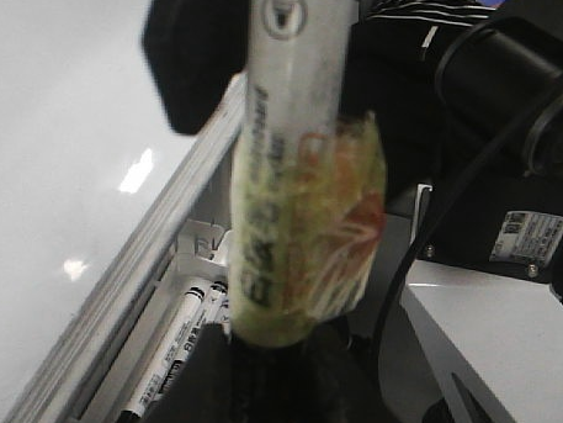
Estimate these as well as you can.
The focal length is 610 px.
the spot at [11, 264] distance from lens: 26 cm.
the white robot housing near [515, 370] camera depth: 41 cm.
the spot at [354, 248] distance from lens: 10 cm.
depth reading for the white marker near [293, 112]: 9 cm.
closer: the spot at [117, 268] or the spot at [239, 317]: The spot at [239, 317].
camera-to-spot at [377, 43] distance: 99 cm.
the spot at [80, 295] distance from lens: 28 cm.
